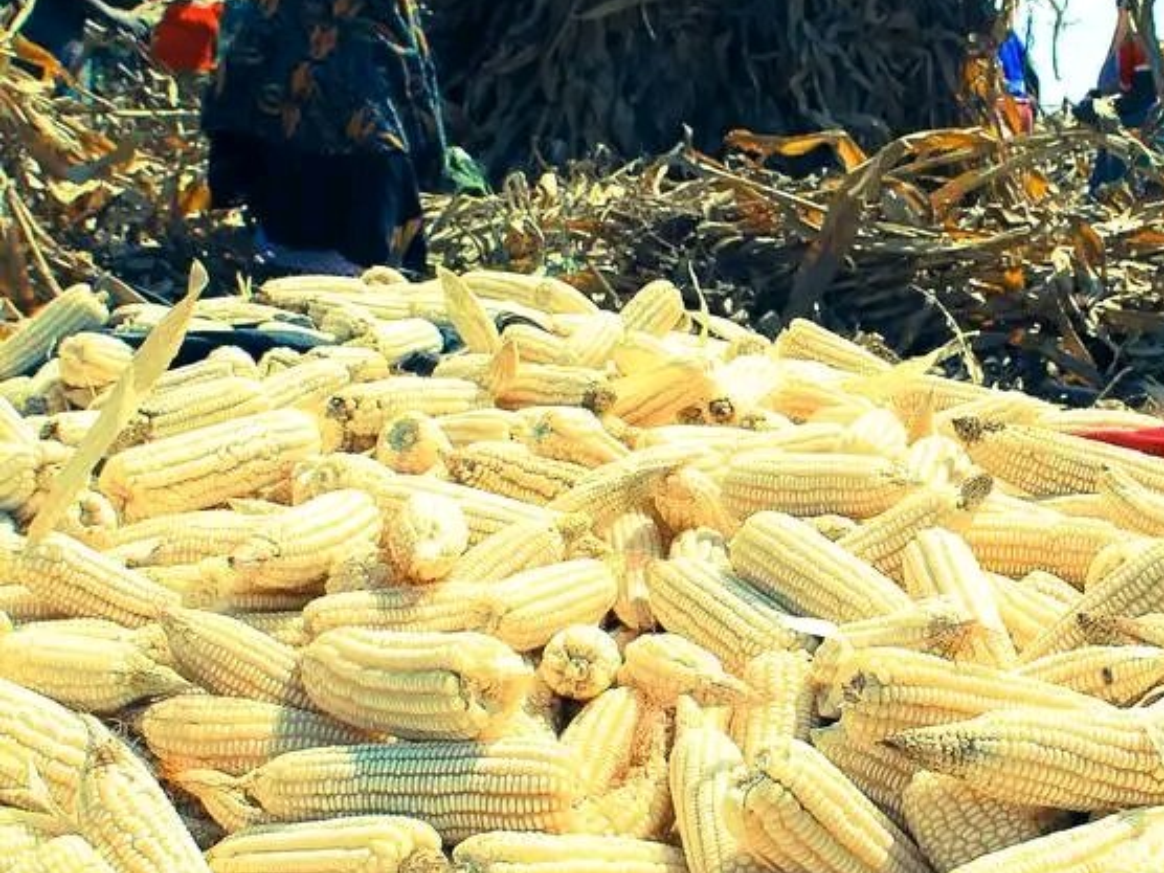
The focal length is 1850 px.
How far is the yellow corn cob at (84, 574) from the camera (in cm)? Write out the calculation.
Edges: (19, 547), (158, 619)
True size ≈ 29.6 cm
Apparent size = √((158 − 19)² + (619 − 547)²) = 157 px
Depth = focal length × true size ÷ apparent size = 1850 × 29.6 ÷ 157 = 348.8 cm
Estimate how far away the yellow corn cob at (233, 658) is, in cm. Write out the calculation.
Edges: (163, 613), (307, 704)
True size ≈ 29.1 cm
Apparent size = √((307 − 163)² + (704 − 613)²) = 170 px
Depth = focal length × true size ÷ apparent size = 1850 × 29.1 ÷ 170 = 316.7 cm
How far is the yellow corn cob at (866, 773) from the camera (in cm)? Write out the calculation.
Edges: (811, 733), (904, 816)
True size ≈ 18.4 cm
Apparent size = √((904 − 811)² + (816 − 733)²) = 125 px
Depth = focal length × true size ÷ apparent size = 1850 × 18.4 ÷ 125 = 272.3 cm
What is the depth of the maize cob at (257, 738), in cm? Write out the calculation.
Edges: (144, 745), (346, 733)
True size ≈ 32.6 cm
Apparent size = √((346 − 144)² + (745 − 733)²) = 202 px
Depth = focal length × true size ÷ apparent size = 1850 × 32.6 ÷ 202 = 298.6 cm
